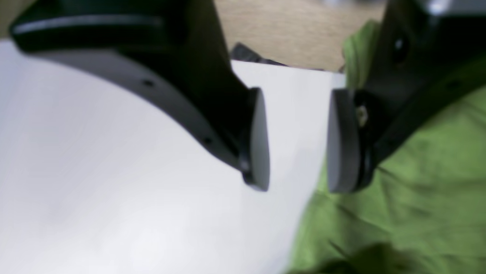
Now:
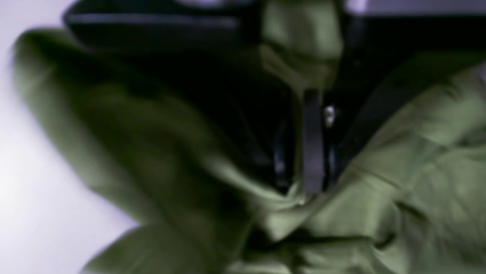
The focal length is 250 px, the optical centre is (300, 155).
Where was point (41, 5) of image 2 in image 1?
[216, 183]
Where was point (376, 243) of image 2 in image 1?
out of view
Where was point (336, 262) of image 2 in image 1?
out of view
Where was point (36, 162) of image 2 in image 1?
out of view
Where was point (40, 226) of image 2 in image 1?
out of view
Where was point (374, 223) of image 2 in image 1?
out of view
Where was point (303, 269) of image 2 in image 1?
out of view
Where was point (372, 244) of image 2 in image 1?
out of view
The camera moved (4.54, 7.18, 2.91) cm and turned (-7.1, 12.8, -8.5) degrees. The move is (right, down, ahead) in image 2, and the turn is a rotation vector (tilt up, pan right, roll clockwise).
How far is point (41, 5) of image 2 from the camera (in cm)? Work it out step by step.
In image 1: (216, 183)
Lens distortion: too large to triangulate
Estimated depth ≈ 13.8 cm
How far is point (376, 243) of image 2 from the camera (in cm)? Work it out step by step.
In image 1: out of view, so can't triangulate
Estimated depth ≈ 19.9 cm
